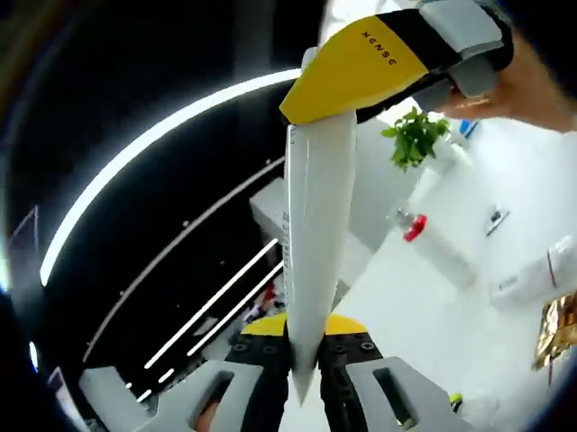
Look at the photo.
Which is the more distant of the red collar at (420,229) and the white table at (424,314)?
The white table is further.
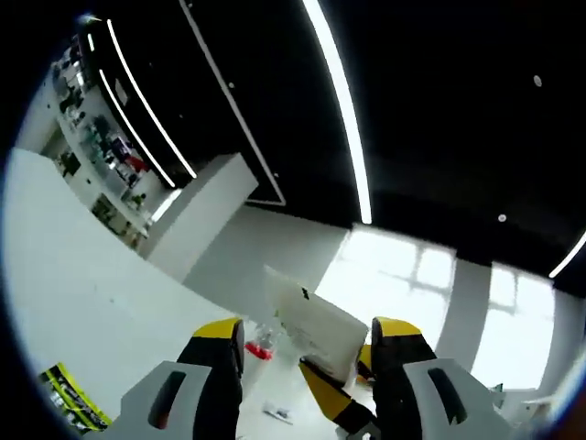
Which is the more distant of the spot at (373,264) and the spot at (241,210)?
The spot at (241,210) is further.
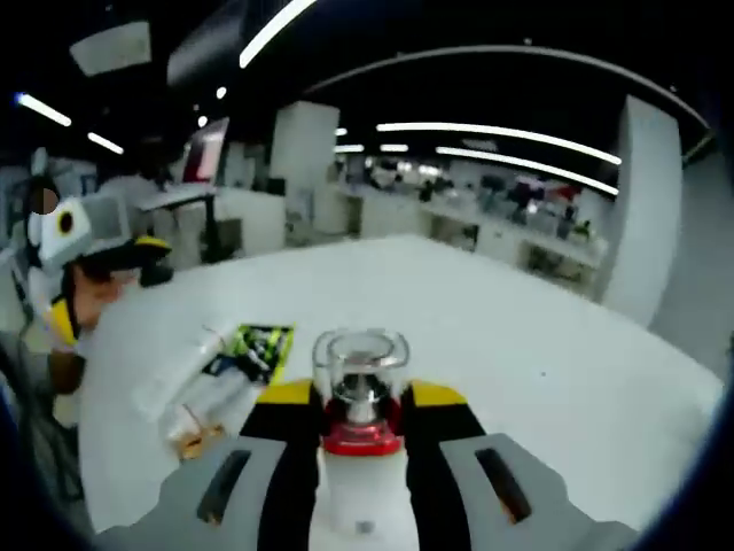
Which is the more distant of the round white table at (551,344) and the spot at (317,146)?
The spot at (317,146) is further.
